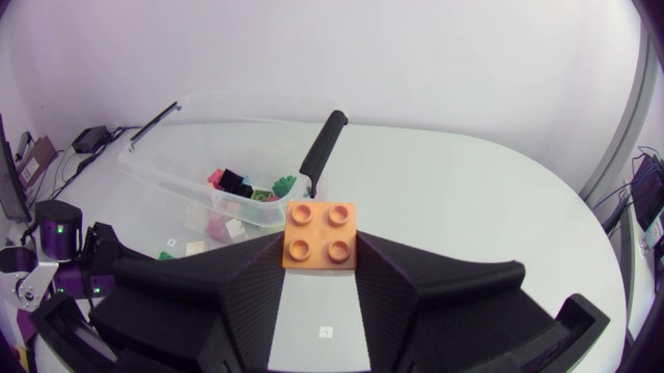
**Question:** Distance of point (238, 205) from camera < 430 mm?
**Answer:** Yes.

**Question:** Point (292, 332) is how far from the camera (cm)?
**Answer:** 24.6 cm.

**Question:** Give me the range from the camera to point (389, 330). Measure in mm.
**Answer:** 53 mm.

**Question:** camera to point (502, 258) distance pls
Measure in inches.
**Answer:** 11.3 in.

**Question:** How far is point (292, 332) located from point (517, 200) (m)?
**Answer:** 0.478 m.

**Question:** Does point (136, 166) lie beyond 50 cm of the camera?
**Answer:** No.

